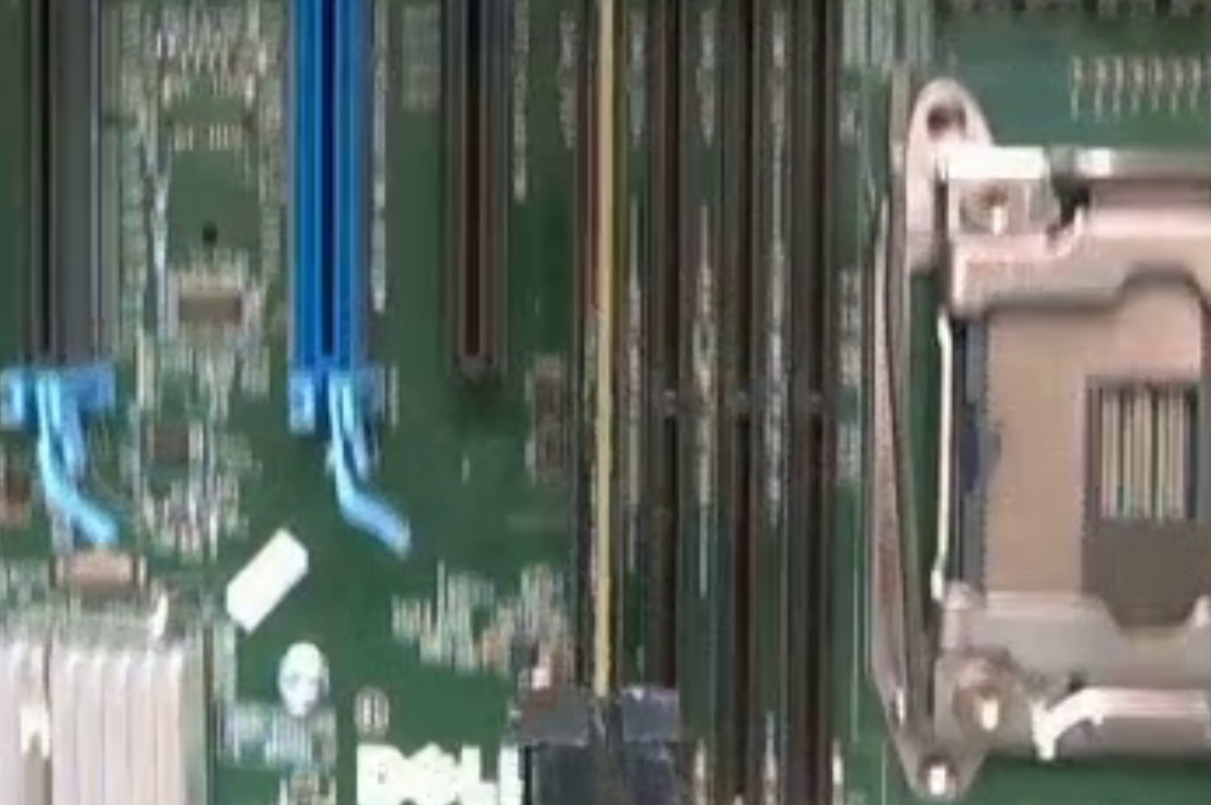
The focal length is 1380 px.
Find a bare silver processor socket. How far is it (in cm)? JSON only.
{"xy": [1139, 439], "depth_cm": 19.4}
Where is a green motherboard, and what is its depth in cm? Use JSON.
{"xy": [197, 120], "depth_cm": 20.5}
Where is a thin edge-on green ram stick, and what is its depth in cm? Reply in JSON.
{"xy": [600, 229], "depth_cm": 19.7}
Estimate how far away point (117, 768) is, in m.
0.197
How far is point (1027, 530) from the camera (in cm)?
19.5
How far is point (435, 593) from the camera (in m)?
0.204
